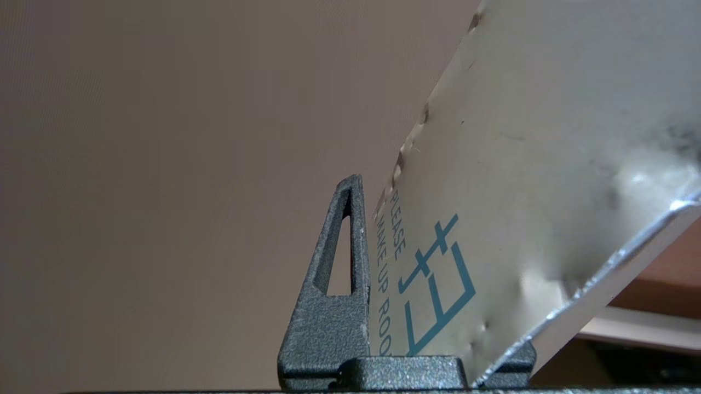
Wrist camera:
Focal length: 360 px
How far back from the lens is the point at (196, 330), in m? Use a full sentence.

The depth of the point at (196, 330) is 0.496 metres.

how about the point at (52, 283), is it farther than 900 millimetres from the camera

no

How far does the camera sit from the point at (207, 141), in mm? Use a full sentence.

The point at (207, 141) sits 290 millimetres from the camera.

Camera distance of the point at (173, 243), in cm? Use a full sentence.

Measured from the camera, the point at (173, 243) is 37.7 centimetres away.

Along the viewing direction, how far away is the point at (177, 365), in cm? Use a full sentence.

The point at (177, 365) has a depth from the camera of 57.8 centimetres.

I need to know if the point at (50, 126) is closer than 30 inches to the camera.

yes

